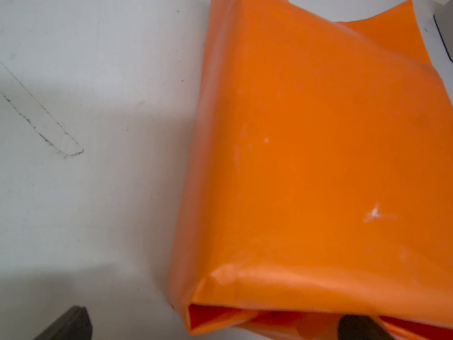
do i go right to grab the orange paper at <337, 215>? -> Yes
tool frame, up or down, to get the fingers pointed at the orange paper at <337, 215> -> Up
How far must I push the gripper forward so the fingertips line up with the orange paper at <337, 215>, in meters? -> 0.020 m
